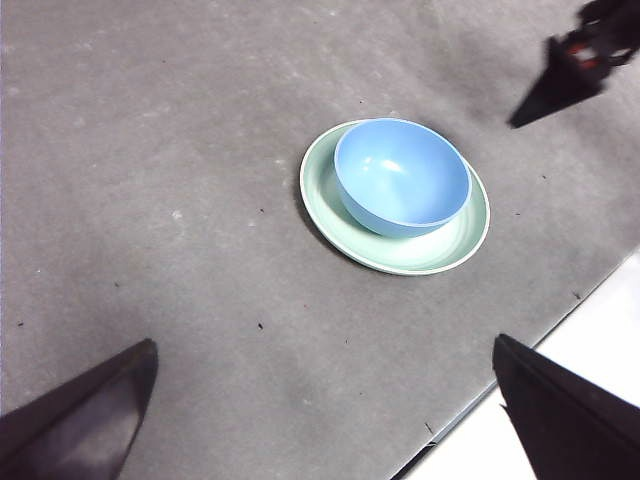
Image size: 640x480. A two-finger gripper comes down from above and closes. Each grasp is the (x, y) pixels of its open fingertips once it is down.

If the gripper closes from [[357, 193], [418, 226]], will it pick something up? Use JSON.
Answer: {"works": false, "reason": "too_narrow"}

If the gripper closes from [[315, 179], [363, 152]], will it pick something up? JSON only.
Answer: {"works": false, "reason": "finger_hits_object"}

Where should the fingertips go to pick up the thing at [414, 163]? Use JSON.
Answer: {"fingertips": [[394, 188], [466, 221]]}

